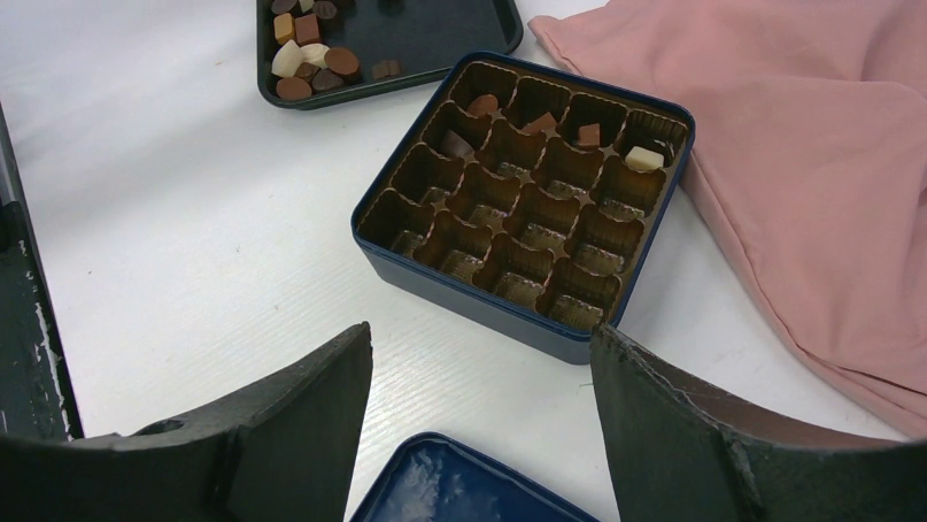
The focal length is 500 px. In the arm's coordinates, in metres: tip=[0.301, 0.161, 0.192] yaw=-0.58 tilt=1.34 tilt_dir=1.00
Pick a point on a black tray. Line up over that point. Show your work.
Black tray: pixel (424, 33)
Where the gripper would land: (503, 431)
Gap right in the picture: about -0.068 m
Gap up in the picture: about 0.368 m
Picture right, in the arm's axes = (cos(yaw), sin(yaw)) = (cos(-0.58), sin(-0.58)) = (0.836, -0.548)
Picture up, in the arm's axes = (-sin(yaw), cos(yaw)) = (0.548, 0.836)
Move = gap right * picture right + gap up * picture up = -0.068 * (0.836, -0.548) + 0.368 * (0.548, 0.836) = (0.145, 0.345) m
Target = tip + move = (0.301, 0.161) + (0.145, 0.345) = (0.446, 0.506) m
Distance to move = sqrt(0.145^2 + 0.345^2) = 0.374 m
Lined up already (within 0.02 m)? 0.374 >= 0.02, so no
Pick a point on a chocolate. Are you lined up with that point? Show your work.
Chocolate: pixel (292, 86)
Where the gripper would land: (503, 431)
Gap right in the picture: about -0.179 m
Gap up in the picture: about 0.294 m
Picture right, in the arm's axes = (cos(yaw), sin(yaw)) = (cos(-0.58), sin(-0.58)) = (0.836, -0.548)
Picture up, in the arm's axes = (-sin(yaw), cos(yaw)) = (0.548, 0.836)
Move = gap right * picture right + gap up * picture up = -0.179 * (0.836, -0.548) + 0.294 * (0.548, 0.836) = (0.011, 0.344) m
Target = tip + move = (0.301, 0.161) + (0.011, 0.344) = (0.312, 0.505) m
Distance to move = sqrt(0.011^2 + 0.344^2) = 0.344 m
Lined up (within 0.02 m)? 0.344 >= 0.02, so no
